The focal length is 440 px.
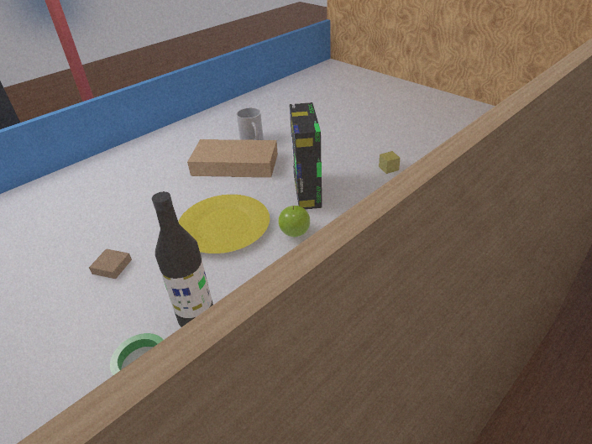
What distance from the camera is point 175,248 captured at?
0.76 m

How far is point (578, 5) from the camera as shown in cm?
125.5

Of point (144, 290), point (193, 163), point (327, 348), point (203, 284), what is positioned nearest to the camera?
point (327, 348)

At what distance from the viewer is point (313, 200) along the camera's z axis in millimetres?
1146

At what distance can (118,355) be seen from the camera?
81.6 cm

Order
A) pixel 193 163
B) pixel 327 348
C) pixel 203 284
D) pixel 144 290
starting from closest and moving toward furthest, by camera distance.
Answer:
pixel 327 348
pixel 203 284
pixel 144 290
pixel 193 163

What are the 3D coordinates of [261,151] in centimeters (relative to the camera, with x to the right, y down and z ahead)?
(-10.2, -21.0, 130.9)

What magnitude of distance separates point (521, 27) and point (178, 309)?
134.5cm

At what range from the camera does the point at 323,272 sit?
25.8 cm

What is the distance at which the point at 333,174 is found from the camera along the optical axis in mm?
1284

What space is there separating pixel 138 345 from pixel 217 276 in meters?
0.22

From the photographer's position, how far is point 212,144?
1354 millimetres

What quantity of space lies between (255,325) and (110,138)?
1.40 metres

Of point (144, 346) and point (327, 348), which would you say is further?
point (144, 346)

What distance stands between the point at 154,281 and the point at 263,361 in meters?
0.80

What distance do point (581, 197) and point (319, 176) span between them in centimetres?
56.6

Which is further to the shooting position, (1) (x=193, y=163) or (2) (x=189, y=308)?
(1) (x=193, y=163)

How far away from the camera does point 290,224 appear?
1035mm

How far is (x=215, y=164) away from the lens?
1279 millimetres

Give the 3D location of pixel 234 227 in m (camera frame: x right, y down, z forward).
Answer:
(-0.155, 0.012, 1.116)

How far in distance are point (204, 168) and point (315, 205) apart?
1.194 feet

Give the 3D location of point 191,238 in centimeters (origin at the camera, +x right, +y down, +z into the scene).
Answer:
(-18.5, 2.9, 78.0)

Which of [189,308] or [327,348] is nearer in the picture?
[327,348]
